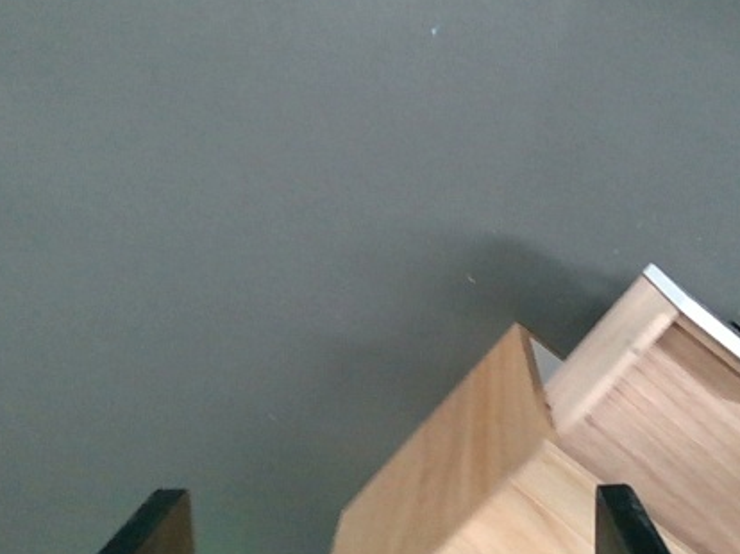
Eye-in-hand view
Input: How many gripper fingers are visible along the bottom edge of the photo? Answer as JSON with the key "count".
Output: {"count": 2}
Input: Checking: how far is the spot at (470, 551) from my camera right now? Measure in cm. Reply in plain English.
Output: Close to 42.4 cm.
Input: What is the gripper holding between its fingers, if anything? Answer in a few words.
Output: Nothing
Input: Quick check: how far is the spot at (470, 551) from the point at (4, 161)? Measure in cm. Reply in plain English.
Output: I get 49.2 cm.
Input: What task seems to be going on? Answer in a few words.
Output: Possibly opening or closing a drawer
